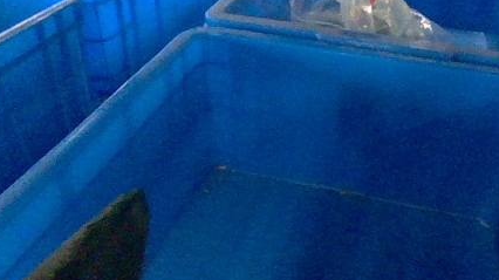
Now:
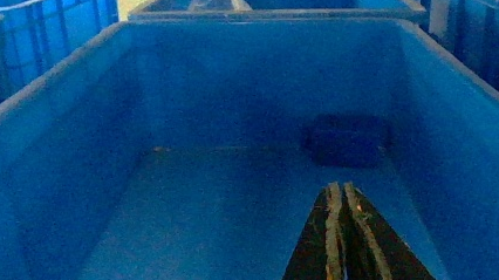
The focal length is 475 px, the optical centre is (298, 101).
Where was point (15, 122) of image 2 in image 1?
[2, 235]
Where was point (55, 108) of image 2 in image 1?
[72, 187]
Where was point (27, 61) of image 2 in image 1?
[111, 35]
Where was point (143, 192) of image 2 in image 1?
[193, 233]
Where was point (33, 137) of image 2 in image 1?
[32, 239]
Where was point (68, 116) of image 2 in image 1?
[94, 186]
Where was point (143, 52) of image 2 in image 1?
[216, 66]
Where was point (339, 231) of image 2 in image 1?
on the gripper
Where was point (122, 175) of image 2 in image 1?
[173, 210]
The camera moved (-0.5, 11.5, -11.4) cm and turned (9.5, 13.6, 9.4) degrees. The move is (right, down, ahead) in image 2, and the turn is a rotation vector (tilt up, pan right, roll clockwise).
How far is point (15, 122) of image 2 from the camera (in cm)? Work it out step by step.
Same point in image 1: (2, 235)
Lens distortion: small
Without the rotation = (2, 235) rotated by (-9.5, -13.6, -9.4) degrees = (-178, 440)
Parallax in y = 440 - 122 = 318 px
Pixels from centre = 440 - 101 = 339 px
Depth = (focal length · move down - pixels from centre · move ahead) / parallax = (475 · 11.5 - 339 · (-11.4)) / 318 = (5462.5 - (-3864.6)) / 318 = 9327.1 / 318 = 29.3 cm
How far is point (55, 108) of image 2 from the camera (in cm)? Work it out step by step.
Same point in image 1: (72, 187)
Lens distortion: small
Without the rotation = (72, 187) rotated by (-9.5, -13.6, -9.4) degrees = (-77, 349)
Parallax in y = 349 - 108 = 241 px
Pixels from centre = 349 - 101 = 248 px
Depth = (focal length · move down - pixels from centre · move ahead) / parallax = (475 · 11.5 - 248 · (-11.4)) / 241 = (5462.5 - (-2827.2)) / 241 = 8289.7 / 241 = 34.4 cm
